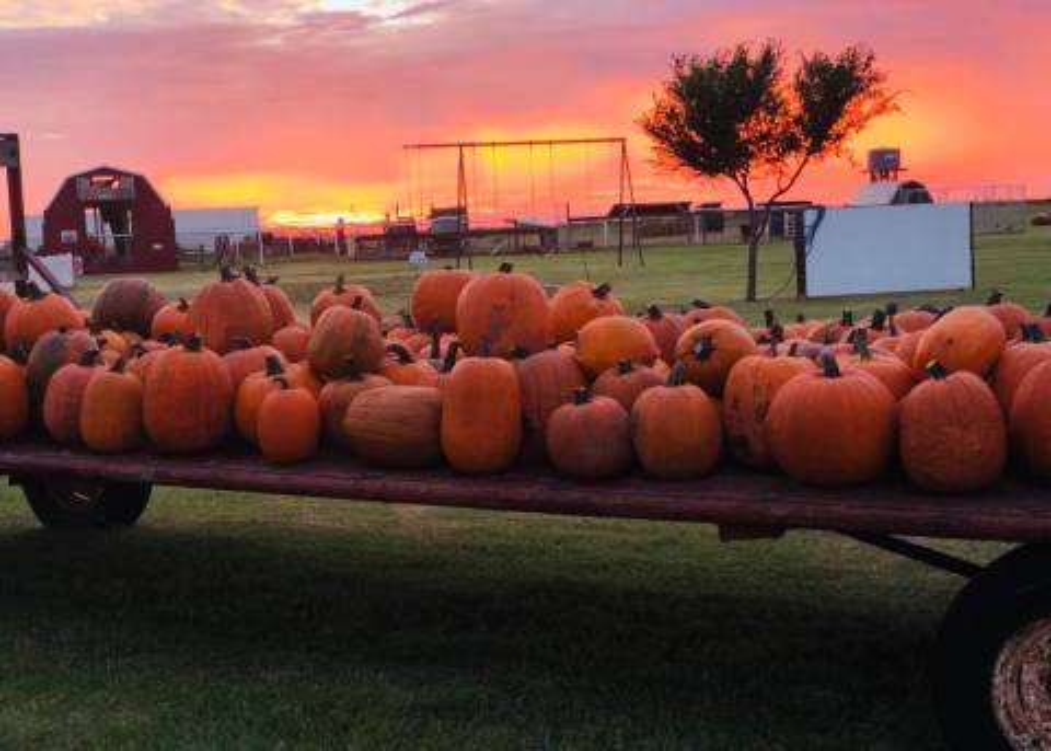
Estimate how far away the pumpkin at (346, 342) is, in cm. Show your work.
Edge pixels: (307, 346), (384, 346)
Actual span: about 27.5 cm
Span in pixels = 384 - 307 = 77 px
Focal length: about 1410 px
Distance from the camera = focal length * actual span / span in pixels = 1410 * 27.5 / 77 = 503.6 cm
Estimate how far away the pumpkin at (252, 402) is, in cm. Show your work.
Edge pixels: (276, 353), (240, 434)
Actual span: about 31.1 cm
Span in pixels = sqrt((276 - 240)^2 + (434 - 353)^2) = 89 px
Distance from the camera = focal length * actual span / span in pixels = 1410 * 31.1 / 89 = 492.7 cm
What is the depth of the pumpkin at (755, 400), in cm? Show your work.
Edge pixels: (786, 355), (741, 463)
Actual span: about 34.7 cm
Span in pixels = sqrt((786 - 741)^2 + (463 - 355)^2) = 117 px
Distance from the camera = focal length * actual span / span in pixels = 1410 * 34.7 / 117 = 418.2 cm
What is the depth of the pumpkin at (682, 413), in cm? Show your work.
Edge pixels: (677, 361), (677, 479)
Actual span: about 34.2 cm
Span in pixels = 479 - 361 = 118 px
Distance from the camera = focal length * actual span / span in pixels = 1410 * 34.2 / 118 = 408.7 cm
